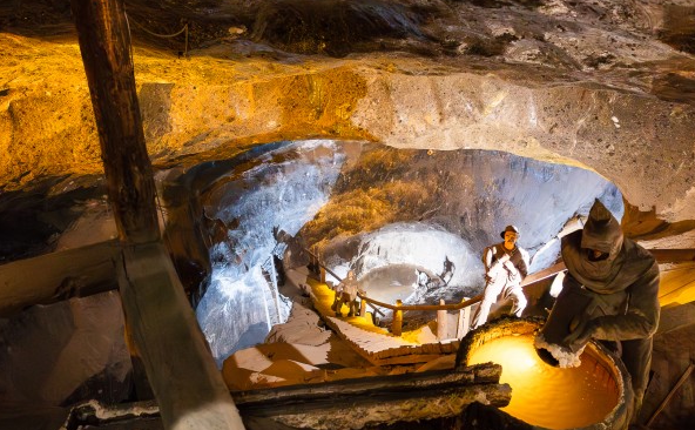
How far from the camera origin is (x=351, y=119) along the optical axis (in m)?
6.32

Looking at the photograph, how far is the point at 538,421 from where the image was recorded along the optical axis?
3316 mm

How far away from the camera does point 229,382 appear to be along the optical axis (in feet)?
19.5

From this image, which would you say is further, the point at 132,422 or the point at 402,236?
the point at 402,236

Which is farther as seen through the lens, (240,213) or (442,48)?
(240,213)

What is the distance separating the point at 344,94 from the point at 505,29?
3225 mm

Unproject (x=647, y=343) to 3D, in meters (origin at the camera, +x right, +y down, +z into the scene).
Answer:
(2.15, 0.93, 3.44)

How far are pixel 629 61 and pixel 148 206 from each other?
3797mm

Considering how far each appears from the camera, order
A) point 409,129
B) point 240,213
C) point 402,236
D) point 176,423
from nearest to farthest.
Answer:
point 176,423
point 409,129
point 240,213
point 402,236

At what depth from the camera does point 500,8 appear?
2.73m

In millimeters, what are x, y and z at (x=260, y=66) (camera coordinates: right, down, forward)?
(-877, -1474, 4564)

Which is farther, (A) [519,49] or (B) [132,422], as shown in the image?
(A) [519,49]

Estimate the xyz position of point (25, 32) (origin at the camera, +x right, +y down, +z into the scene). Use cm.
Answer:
(-211, -120, 293)

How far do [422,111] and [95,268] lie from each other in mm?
4349

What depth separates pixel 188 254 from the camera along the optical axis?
343 inches

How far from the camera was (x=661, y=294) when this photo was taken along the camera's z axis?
605 cm

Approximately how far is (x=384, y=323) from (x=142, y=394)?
9659mm

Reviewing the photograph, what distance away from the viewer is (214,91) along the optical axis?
600 cm

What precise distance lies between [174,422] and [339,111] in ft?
15.9

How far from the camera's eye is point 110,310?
7.04 m

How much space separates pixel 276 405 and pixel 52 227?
6491mm

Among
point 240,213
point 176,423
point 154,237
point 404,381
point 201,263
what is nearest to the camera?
point 176,423

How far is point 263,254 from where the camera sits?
48.8ft
